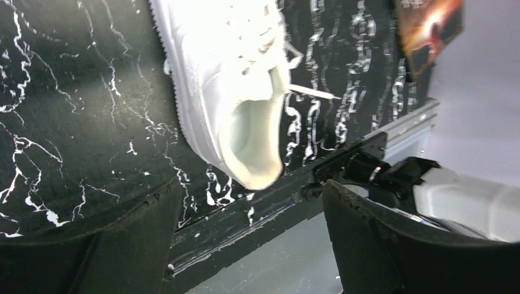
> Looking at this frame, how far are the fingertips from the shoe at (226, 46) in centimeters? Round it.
Around 12 centimetres
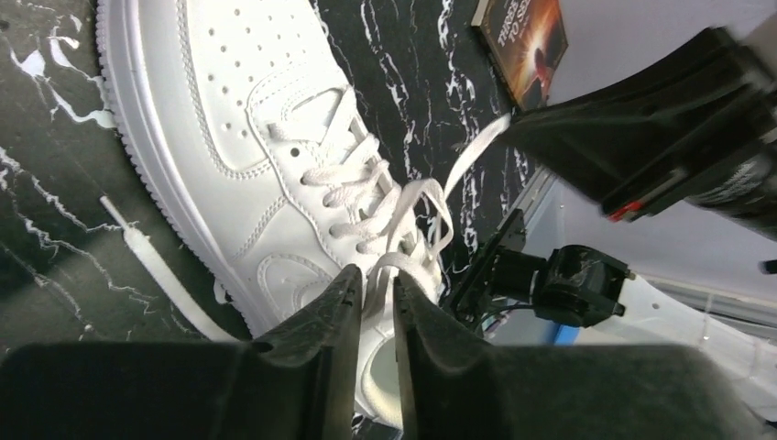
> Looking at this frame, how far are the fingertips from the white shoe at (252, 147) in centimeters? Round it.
Around 8 centimetres
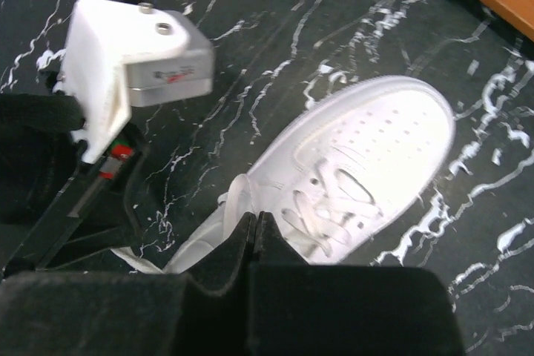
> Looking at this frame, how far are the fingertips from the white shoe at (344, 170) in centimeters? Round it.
Around 7 centimetres
